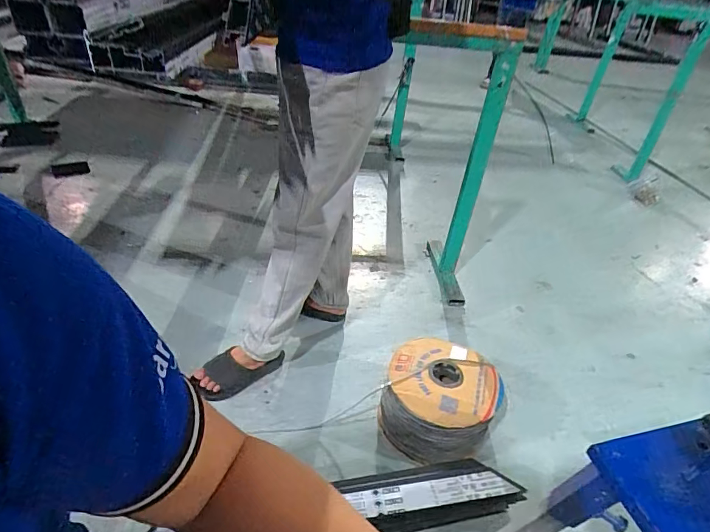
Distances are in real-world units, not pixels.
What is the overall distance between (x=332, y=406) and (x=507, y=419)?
1.658 ft

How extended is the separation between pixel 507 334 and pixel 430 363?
1.680 ft

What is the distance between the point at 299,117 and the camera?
895 mm

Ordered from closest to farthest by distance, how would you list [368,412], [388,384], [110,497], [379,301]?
[110,497], [388,384], [368,412], [379,301]

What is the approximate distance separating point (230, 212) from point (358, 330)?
86.6cm

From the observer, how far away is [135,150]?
2411 millimetres

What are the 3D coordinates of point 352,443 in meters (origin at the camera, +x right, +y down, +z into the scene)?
(-0.007, 0.479, 1.165)

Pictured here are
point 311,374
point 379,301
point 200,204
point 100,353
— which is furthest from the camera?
point 200,204

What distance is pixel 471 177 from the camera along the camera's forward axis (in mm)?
1452

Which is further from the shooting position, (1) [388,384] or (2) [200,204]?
(2) [200,204]

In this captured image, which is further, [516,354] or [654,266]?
[654,266]

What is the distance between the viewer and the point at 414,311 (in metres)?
1.558

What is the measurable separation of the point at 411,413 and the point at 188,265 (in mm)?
1037

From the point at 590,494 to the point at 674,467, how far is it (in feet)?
0.256

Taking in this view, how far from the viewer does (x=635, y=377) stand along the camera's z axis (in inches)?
53.64

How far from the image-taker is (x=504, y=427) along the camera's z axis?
121.5cm

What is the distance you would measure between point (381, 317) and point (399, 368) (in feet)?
1.367

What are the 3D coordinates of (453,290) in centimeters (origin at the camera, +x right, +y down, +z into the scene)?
(37.3, 9.3, 162.9)

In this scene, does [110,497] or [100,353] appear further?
[110,497]

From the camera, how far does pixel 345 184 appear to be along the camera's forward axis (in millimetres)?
1089

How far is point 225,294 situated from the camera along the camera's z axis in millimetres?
1514

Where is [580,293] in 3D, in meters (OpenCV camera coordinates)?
(0.907, 0.109, 1.731)

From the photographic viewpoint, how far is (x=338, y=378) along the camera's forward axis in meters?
1.316
